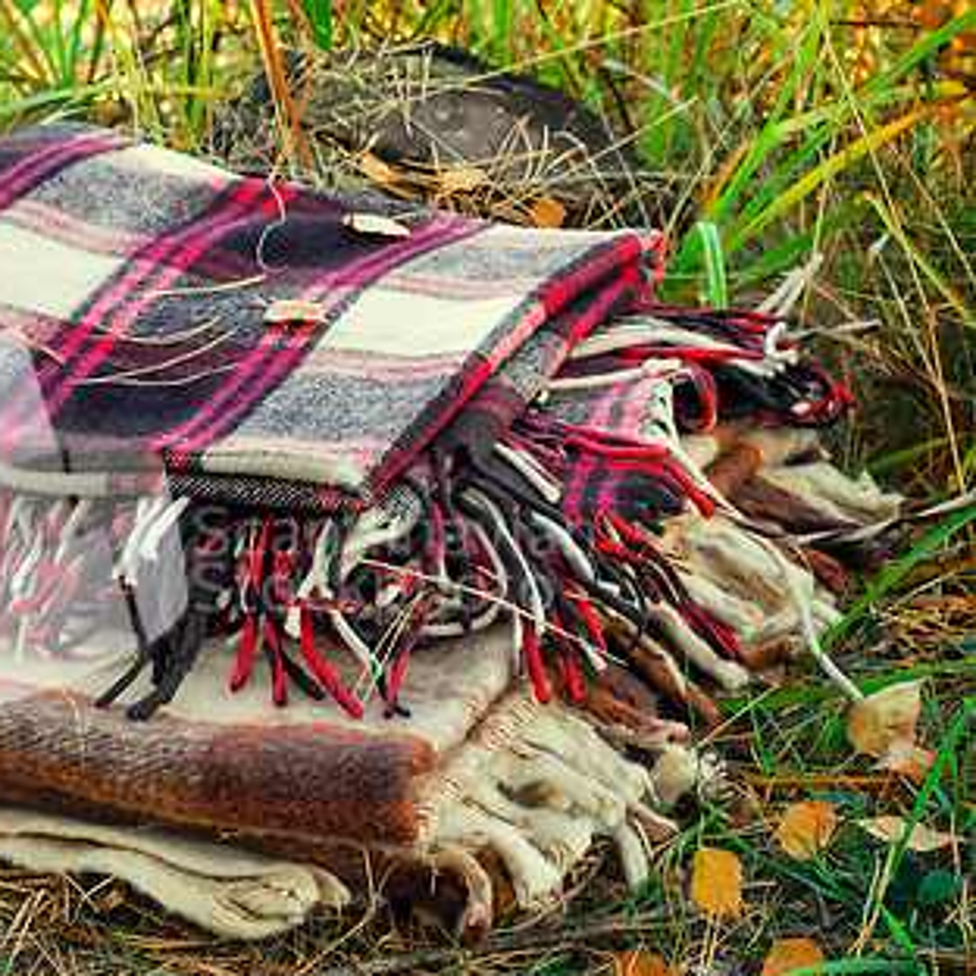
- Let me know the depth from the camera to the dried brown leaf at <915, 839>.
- 88.0 centimeters
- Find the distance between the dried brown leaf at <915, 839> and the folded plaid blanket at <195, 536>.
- 31.0 centimeters
